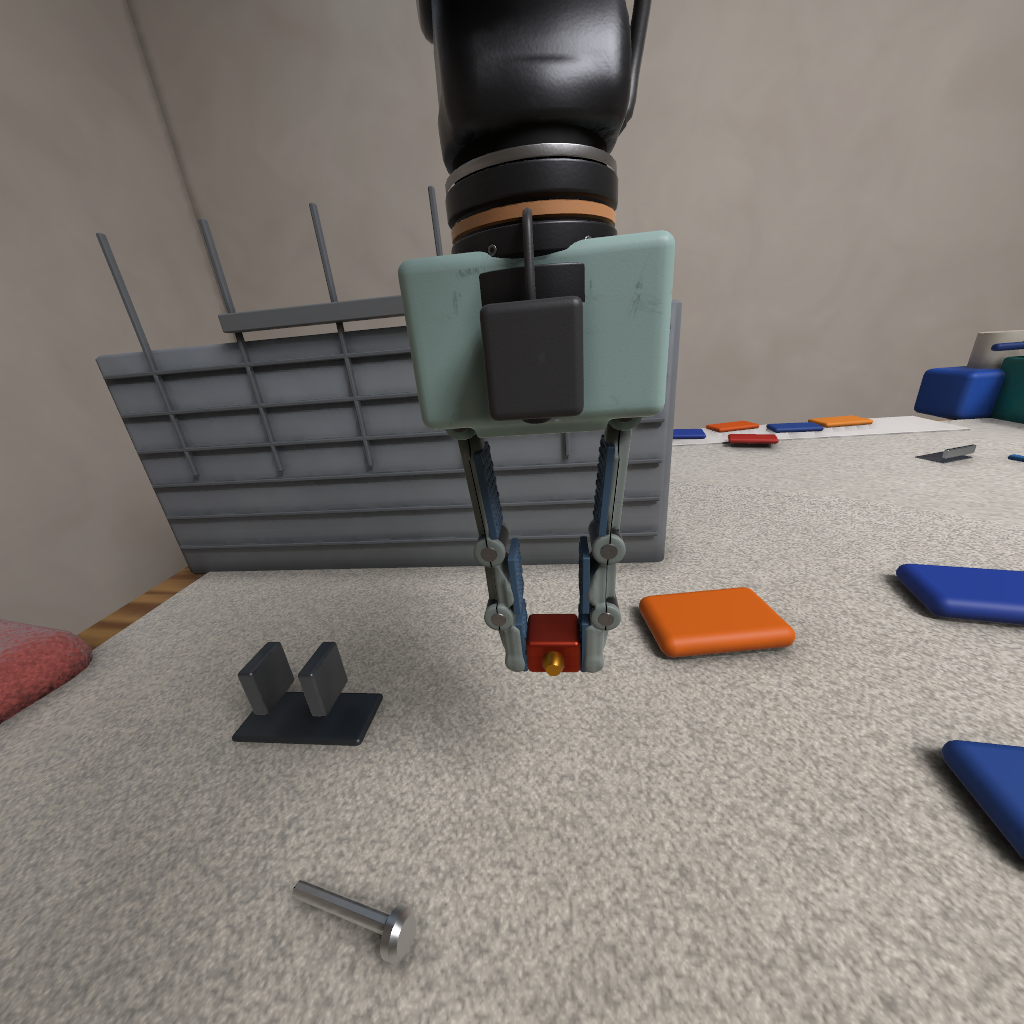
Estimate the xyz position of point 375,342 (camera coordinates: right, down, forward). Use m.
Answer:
(-0.162, -0.201, 0.480)

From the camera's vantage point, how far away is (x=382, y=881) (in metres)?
0.246

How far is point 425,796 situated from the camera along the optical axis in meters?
0.291

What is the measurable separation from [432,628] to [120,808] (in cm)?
27.3

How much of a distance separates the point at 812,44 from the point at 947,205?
0.893 m

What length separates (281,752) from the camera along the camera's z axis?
333mm

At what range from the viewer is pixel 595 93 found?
0.395 ft

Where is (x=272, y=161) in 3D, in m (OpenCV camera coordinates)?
(-1.154, -1.689, 1.950)

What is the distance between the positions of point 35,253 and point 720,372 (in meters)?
2.865

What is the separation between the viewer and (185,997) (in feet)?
0.680

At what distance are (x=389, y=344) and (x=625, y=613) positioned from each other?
16.44 inches

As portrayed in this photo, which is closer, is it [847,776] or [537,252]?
[537,252]

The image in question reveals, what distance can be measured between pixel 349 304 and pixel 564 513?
1.166 ft

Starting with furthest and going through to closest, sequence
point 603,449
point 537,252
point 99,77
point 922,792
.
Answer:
point 99,77 → point 922,792 → point 603,449 → point 537,252

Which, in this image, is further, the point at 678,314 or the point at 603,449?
the point at 678,314

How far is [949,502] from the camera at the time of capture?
2.136ft

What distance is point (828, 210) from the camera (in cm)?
181.6

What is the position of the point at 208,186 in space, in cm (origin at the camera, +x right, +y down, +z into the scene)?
(-151.3, -162.3, 201.8)

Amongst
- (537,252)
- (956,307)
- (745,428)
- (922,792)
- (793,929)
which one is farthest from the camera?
(956,307)

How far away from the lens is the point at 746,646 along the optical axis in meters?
0.382

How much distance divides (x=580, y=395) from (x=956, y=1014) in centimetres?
32.2

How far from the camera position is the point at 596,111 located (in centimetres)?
12.3

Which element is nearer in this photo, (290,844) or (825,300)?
(290,844)
